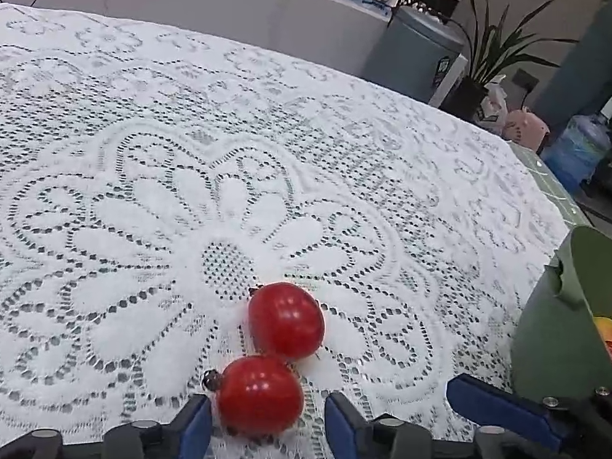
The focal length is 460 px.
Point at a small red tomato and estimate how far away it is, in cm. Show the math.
Position in the image: (284, 313)
Endpoints: (250, 320), (323, 320)
Apparent span = 323 − 250 = 73 px
Actual span ≈ 3.0 cm
Distance = focal length × actual span ÷ apparent span = 460 × 3.0 ÷ 73 = 18.9 cm
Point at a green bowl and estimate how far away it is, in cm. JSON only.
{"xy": [561, 357], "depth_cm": 18.6}
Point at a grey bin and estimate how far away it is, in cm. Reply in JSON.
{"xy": [417, 49], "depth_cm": 123.2}
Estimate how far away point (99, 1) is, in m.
1.12
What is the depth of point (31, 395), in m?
0.15
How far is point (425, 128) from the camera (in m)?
0.45
